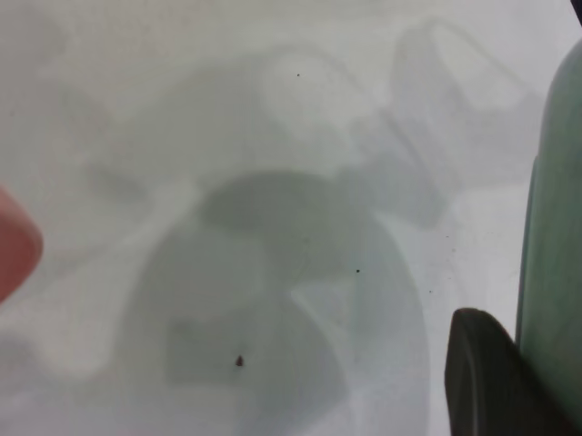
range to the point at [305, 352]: 11.0in
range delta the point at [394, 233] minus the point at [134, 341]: 4.0in
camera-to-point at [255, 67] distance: 11.9in
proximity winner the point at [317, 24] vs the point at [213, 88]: the point at [213, 88]
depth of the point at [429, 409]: 12.5in
